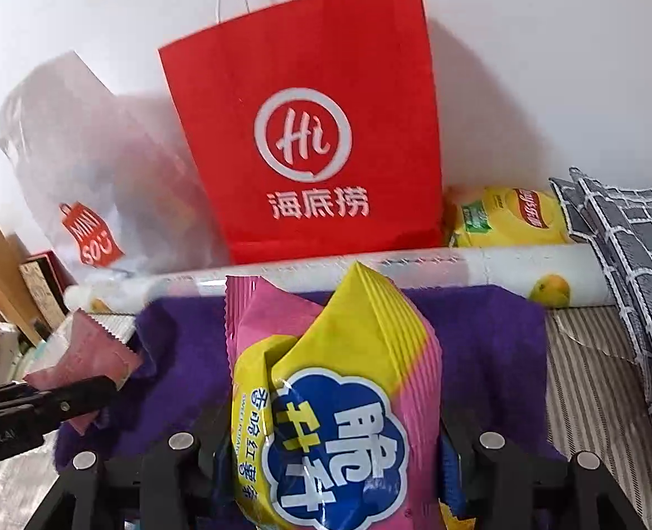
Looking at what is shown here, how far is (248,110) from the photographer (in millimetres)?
268

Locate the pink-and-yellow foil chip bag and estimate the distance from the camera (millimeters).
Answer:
(335,402), 75 millimeters

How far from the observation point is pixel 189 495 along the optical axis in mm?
61

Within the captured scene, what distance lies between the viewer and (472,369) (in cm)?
22.3

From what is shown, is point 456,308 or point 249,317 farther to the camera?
point 456,308

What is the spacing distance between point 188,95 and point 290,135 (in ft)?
0.342

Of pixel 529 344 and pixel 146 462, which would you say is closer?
pixel 146 462

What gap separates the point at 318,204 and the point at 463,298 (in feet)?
0.499

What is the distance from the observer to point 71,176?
286mm

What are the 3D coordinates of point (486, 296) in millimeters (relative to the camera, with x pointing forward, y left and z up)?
(248, -126, -24)

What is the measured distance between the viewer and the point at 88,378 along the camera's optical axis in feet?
0.514

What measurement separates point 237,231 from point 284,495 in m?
0.314

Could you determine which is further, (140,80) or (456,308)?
(140,80)

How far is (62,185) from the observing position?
294mm

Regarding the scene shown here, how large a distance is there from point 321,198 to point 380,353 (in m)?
0.240

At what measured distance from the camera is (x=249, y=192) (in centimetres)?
32.2

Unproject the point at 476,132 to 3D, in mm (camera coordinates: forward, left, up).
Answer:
(340, -167, 151)

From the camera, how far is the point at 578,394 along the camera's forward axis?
19.1cm
